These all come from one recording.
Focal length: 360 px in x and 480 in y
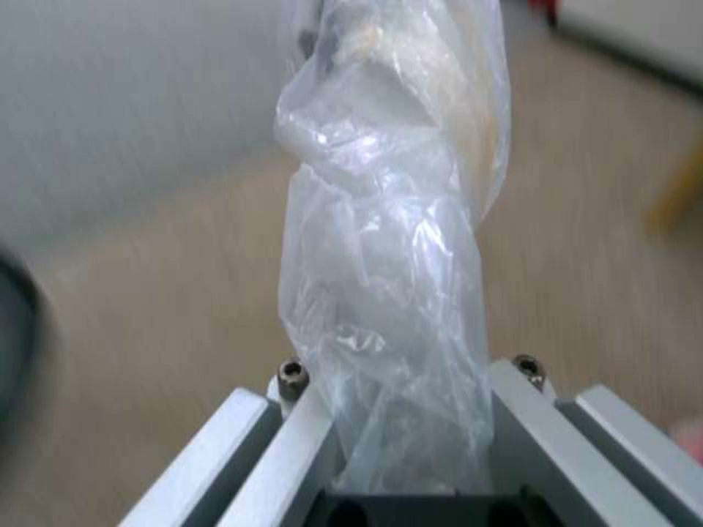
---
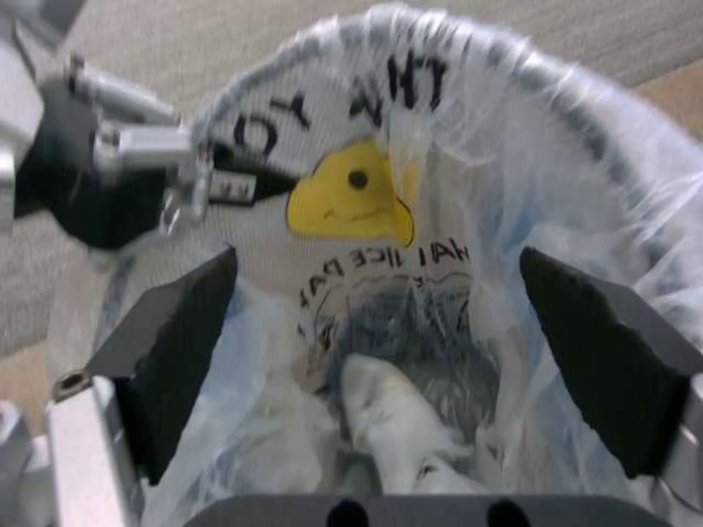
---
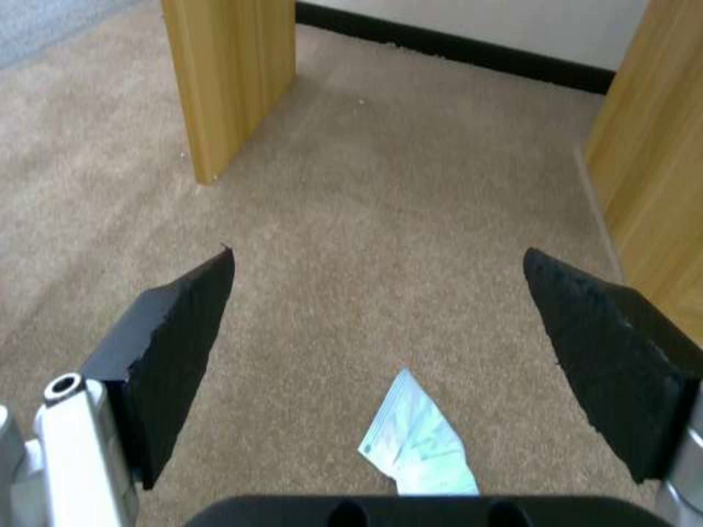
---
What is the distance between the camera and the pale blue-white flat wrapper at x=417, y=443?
35.2 cm

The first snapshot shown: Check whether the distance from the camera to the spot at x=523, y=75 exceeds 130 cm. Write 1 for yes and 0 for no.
0

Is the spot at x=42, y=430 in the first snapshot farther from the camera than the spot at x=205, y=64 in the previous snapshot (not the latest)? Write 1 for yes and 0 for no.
0

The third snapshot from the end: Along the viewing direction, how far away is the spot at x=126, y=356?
42.5 cm

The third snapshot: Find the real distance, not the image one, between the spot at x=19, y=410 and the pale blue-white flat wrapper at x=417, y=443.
41.2 cm

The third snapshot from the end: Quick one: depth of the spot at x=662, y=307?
50.9 cm

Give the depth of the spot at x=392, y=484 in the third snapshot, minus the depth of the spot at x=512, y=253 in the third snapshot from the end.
-20.7 cm

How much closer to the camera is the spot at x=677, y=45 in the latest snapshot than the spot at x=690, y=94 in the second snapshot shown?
16.9 cm

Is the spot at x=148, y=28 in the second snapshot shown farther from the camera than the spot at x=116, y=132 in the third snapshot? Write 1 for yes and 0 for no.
1

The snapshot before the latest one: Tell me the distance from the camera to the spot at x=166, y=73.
88.1 cm

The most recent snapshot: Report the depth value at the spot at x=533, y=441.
38.0 cm

